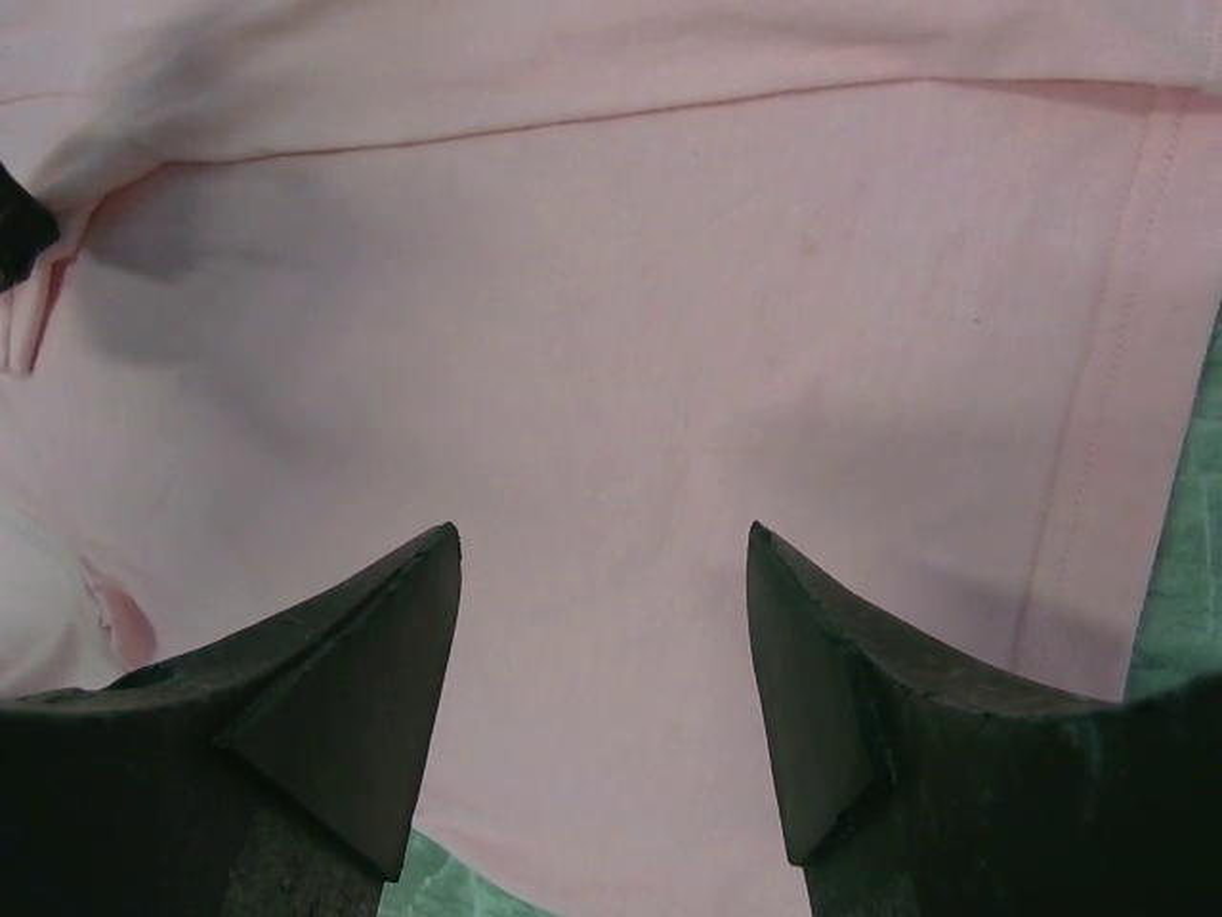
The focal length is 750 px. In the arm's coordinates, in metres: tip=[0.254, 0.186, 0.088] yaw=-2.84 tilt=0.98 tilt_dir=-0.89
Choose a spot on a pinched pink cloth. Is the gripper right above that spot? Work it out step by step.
Pinched pink cloth: at (600, 285)
Where the gripper would land: (740, 519)
Error right in the picture ≈ -0.045 m
Error up in the picture ≈ 0.073 m
Picture right, in the arm's axes = (cos(yaw), sin(yaw)) = (cos(-2.84), sin(-2.84)) = (-0.955, -0.297)
Picture up, in the arm's axes = (-sin(yaw), cos(yaw)) = (0.297, -0.955)
Move = error right × picture right + error up × picture up = -0.045 × (-0.955, -0.297) + 0.073 × (0.297, -0.955) = (0.065, -0.056) m
Target = tip + move = (0.254, 0.186) + (0.065, -0.056) = (0.319, 0.130) m
Length of the move = √(0.065² + (-0.056)²) = 0.086 m
Lined up (within 0.02 m)? 0.086 ≥ 0.02, so no
